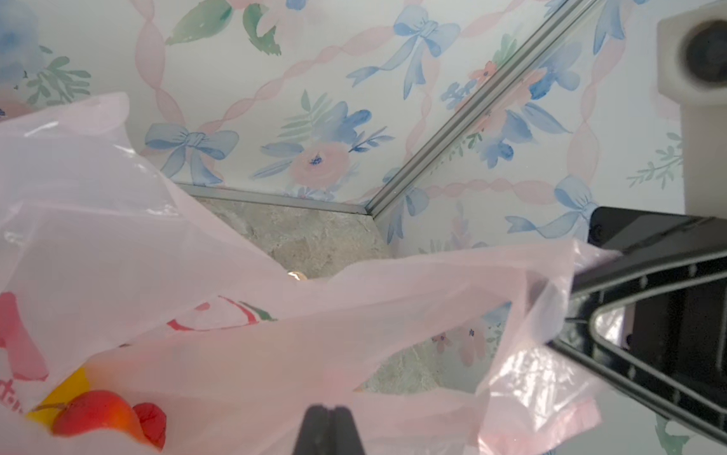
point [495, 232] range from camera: 88 centimeters
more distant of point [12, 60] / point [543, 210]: point [543, 210]
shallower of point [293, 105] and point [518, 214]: point [293, 105]
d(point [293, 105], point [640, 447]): 73 centimeters
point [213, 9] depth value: 49 centimeters
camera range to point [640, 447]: 72 centimeters
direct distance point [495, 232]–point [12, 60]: 81 centimeters
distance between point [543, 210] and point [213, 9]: 65 centimeters
